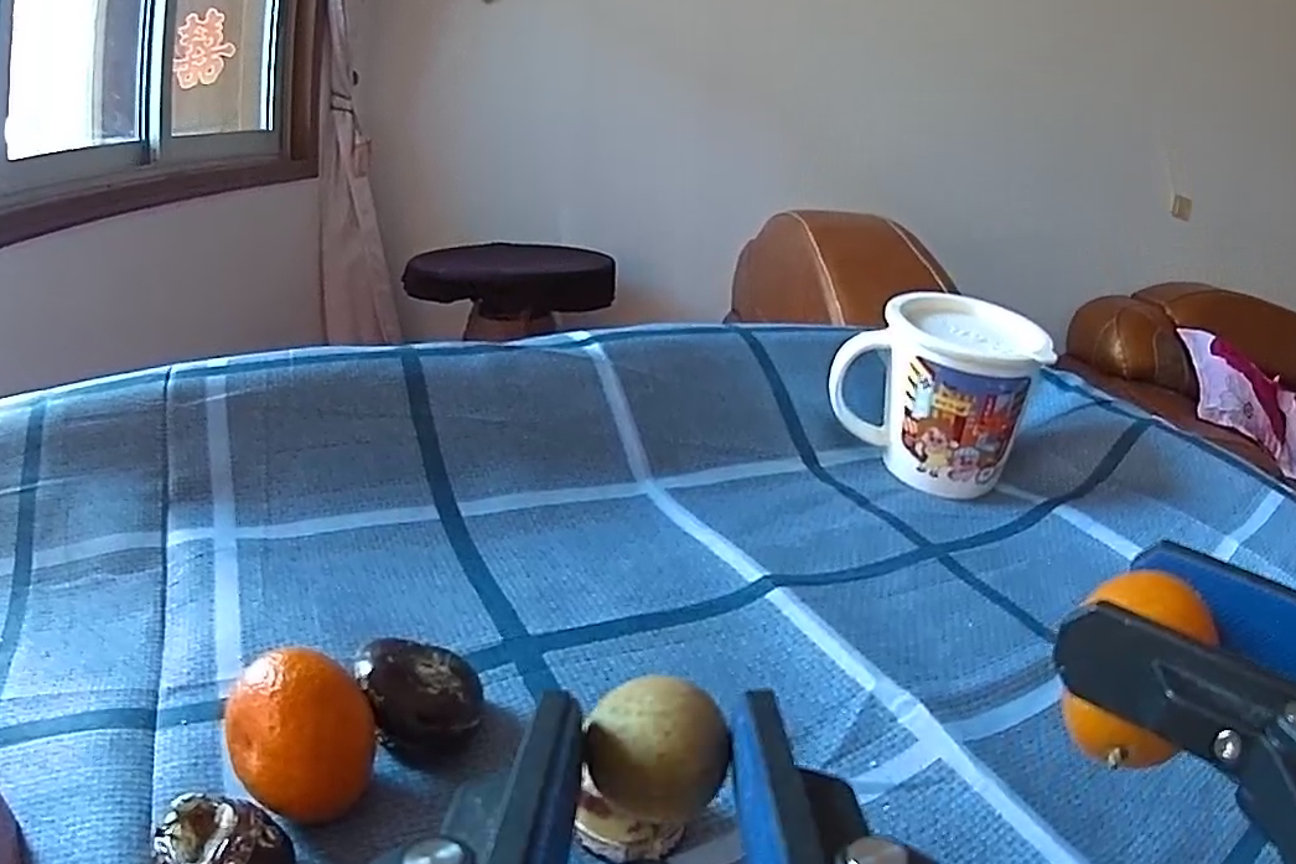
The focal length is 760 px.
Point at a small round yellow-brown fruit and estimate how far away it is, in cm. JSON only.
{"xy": [659, 745], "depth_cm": 11.7}
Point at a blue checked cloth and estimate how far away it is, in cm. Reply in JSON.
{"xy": [576, 510], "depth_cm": 35.8}
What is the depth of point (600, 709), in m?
0.123
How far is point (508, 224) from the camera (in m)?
2.327
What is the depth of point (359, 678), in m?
0.201
